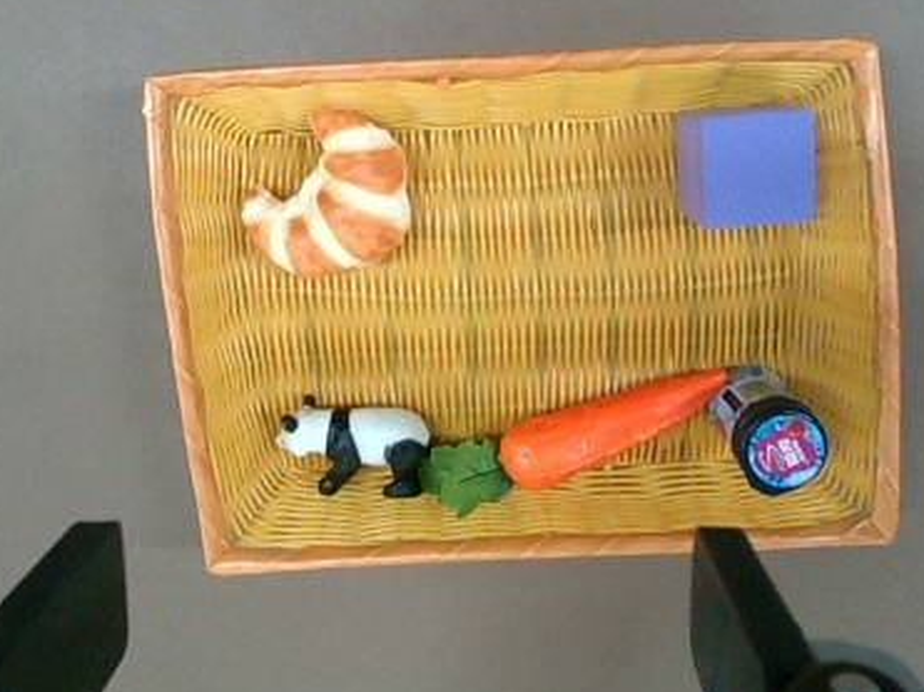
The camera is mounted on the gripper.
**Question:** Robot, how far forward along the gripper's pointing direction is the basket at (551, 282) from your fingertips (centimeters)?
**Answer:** 42.2 centimeters

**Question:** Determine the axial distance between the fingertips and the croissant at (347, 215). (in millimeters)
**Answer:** 372 millimeters

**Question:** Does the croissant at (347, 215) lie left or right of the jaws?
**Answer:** Left

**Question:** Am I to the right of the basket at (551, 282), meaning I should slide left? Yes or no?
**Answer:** No

